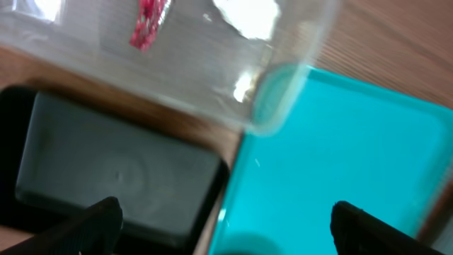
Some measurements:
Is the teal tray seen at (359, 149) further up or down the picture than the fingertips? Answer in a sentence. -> The teal tray seen at (359, 149) is further up in the picture.
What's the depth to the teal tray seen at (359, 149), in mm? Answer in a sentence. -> The depth is 341 millimeters.
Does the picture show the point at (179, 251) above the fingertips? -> No.
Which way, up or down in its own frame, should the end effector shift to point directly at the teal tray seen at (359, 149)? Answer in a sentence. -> Move the gripper down.
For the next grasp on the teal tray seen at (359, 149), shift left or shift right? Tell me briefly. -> Easy: right.
